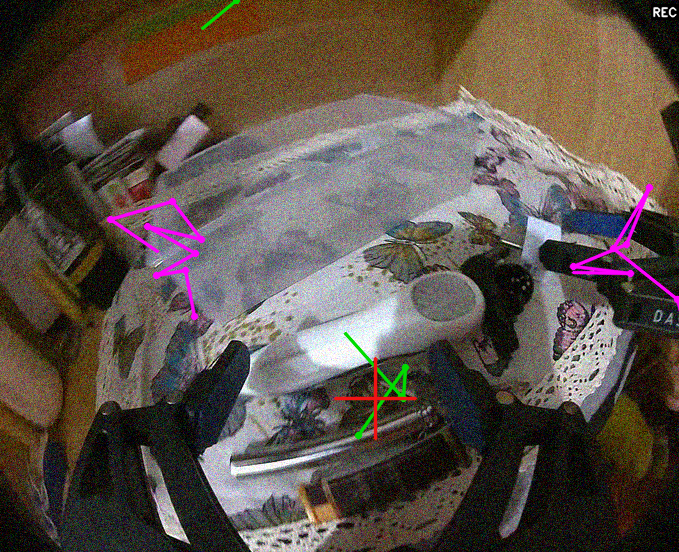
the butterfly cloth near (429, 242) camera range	18.7cm
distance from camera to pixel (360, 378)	13.4cm
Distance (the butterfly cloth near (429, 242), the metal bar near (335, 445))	15.1cm
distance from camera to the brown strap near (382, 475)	8.8cm
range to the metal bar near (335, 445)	10.1cm
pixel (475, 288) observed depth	12.2cm
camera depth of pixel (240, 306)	16.5cm
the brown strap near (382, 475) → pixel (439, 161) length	20.6cm
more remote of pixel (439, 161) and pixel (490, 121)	pixel (490, 121)
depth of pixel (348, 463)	10.3cm
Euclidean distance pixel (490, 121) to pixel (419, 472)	47.4cm
